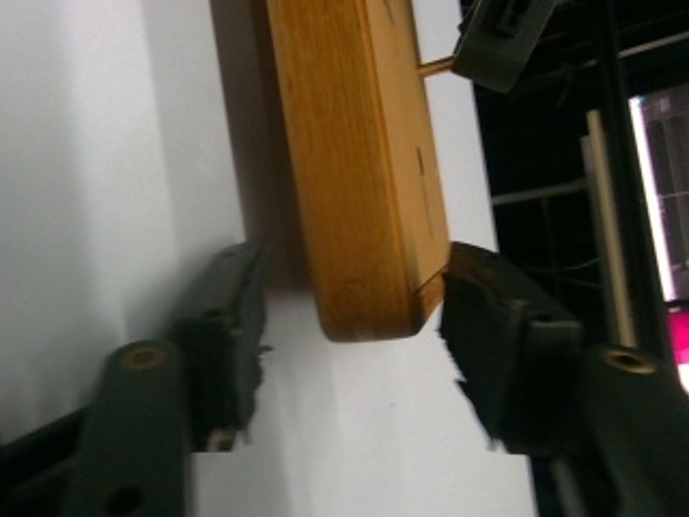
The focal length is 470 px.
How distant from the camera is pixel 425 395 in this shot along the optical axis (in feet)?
0.72

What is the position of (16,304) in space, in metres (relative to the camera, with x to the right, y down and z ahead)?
(-0.049, 0.007, 0.066)

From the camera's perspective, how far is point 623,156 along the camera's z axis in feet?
3.67

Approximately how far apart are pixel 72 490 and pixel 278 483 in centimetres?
8.3

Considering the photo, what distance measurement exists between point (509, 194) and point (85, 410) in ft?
5.63

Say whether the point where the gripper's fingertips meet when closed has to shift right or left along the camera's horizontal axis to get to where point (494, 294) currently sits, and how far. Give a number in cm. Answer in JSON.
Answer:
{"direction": "right", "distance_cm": 2.5}

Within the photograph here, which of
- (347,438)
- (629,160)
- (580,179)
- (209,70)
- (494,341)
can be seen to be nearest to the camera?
(494,341)

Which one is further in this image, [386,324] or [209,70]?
[209,70]

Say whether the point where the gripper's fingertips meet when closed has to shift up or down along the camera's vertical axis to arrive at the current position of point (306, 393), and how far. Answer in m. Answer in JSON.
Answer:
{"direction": "down", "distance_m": 0.032}

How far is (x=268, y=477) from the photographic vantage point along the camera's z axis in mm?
113

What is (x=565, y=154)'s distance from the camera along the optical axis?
5.166 ft

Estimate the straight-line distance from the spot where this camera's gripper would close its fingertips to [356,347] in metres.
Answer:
0.06

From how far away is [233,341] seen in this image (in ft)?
0.21

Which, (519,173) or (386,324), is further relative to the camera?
(519,173)

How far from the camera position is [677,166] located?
1382 mm

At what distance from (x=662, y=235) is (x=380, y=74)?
5.232ft

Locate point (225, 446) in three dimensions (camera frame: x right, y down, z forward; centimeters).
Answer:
(-1.8, 2.8, 6.9)

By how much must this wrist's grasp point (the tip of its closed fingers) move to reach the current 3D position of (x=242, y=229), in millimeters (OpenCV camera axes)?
(-25, -14, 2)

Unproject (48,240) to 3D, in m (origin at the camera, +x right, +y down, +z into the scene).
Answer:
(-0.047, -0.003, 0.071)

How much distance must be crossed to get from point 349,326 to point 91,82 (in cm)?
6.4

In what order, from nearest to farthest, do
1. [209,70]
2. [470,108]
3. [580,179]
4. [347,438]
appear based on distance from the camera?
[209,70], [347,438], [470,108], [580,179]

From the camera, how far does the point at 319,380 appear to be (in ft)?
0.46

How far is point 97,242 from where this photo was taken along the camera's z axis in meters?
0.08

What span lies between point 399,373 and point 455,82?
0.826 ft

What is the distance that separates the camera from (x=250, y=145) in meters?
0.12

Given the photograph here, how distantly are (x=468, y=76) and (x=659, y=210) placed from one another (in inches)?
58.72

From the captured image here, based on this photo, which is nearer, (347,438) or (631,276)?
(347,438)
